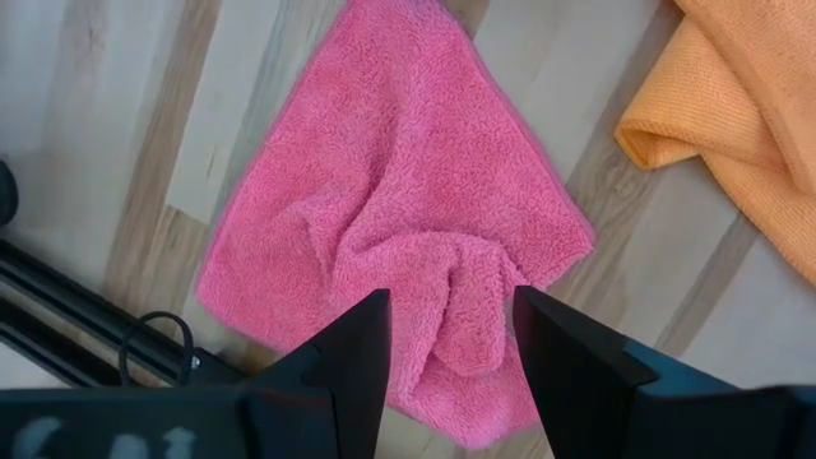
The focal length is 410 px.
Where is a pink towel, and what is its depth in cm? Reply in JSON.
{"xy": [400, 196], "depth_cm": 26.2}
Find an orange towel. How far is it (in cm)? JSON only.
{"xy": [723, 103], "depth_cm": 20.3}
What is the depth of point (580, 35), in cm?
23.4
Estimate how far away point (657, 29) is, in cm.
22.4
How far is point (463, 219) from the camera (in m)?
0.257
